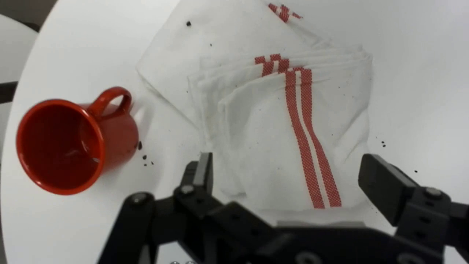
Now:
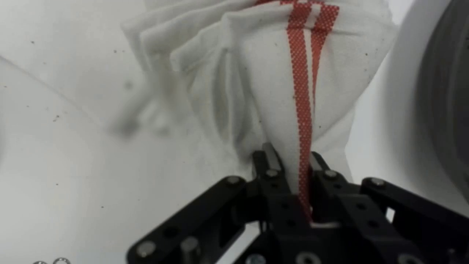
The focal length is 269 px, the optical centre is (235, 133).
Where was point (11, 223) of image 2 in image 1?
hidden
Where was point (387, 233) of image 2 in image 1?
on the gripper
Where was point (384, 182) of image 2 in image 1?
on the gripper
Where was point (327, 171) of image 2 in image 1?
on the gripper
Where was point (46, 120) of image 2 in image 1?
[194, 154]
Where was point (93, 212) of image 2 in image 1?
hidden
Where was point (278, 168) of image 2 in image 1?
on the gripper
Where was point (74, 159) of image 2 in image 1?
hidden
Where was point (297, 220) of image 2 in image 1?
on the gripper
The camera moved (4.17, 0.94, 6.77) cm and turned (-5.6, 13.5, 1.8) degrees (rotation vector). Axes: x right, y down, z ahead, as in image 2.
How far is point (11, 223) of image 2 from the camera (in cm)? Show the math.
Same point in image 1: hidden, so can't triangulate
Estimated depth ~ 25.2 cm
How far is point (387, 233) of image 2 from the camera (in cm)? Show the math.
Same point in image 1: it moves with the camera, so can't triangulate
Estimated depth ~ 8.5 cm
